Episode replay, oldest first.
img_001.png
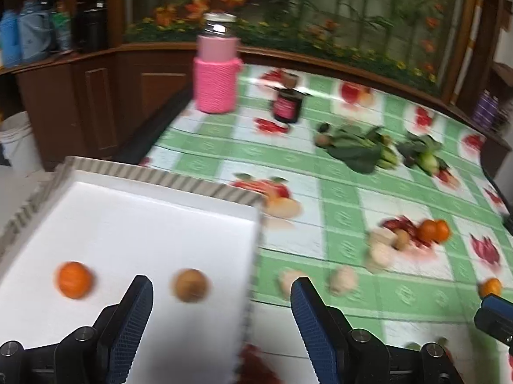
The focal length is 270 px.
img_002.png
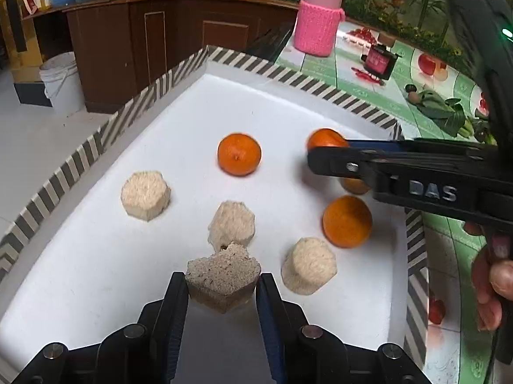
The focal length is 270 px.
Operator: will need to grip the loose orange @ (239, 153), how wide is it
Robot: 3.1 cm
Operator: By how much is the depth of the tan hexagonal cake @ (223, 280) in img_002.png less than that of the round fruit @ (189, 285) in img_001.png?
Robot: 9.0 cm
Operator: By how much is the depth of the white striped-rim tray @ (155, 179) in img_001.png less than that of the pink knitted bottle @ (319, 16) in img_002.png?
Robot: 7.3 cm
